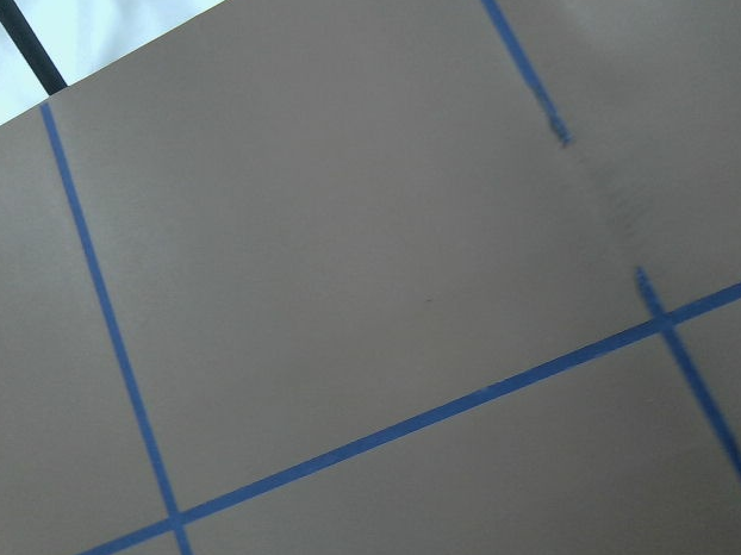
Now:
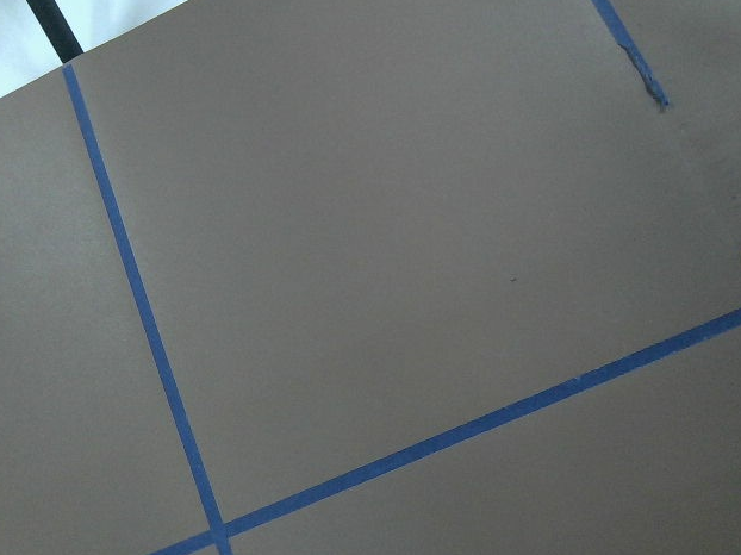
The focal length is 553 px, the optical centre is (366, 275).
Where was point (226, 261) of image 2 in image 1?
[182, 281]
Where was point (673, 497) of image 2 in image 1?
[564, 495]
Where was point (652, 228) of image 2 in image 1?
[553, 254]
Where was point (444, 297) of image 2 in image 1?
[370, 315]
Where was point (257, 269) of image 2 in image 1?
[209, 289]
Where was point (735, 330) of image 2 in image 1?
[624, 347]
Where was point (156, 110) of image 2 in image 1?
[122, 143]
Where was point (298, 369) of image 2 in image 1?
[243, 378]
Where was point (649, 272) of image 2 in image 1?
[550, 294]
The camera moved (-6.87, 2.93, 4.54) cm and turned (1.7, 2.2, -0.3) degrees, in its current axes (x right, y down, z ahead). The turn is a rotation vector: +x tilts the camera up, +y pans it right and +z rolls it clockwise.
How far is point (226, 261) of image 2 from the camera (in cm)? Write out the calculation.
In image 1: (182, 281)
Lens distortion: small
Corrected for the turn = (182, 281) rotated by (-1.7, -2.2, 0.3) degrees = (158, 297)
Shift in x = 158 - 226 = -68 px
Pixels from centre = 158 - 366 = -208 px
Depth = (focal length · move right - pixels from centre · move ahead) / shift = (553 · (-6.87) - (-208) · 4.54) / (-68) = (-3799.11 - (-944.32)) / (-68) = -2854.79 / (-68) = 42.0 cm
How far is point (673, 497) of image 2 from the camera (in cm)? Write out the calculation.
In image 1: (564, 495)
Lens distortion: small
Corrected for the turn = (564, 495) rotated by (-1.7, -2.2, 0.3) degrees = (541, 512)
Shift in x = 541 - 673 = -132 px
Pixels from centre = 541 - 366 = 175 px
Depth = (focal length · move right - pixels from centre · move ahead) / shift = (553 · (-6.87) - 175 · 4.54) / (-132) = (-3799.11 - 794.5) / (-132) = -4593.61 / (-132) = 34.8 cm
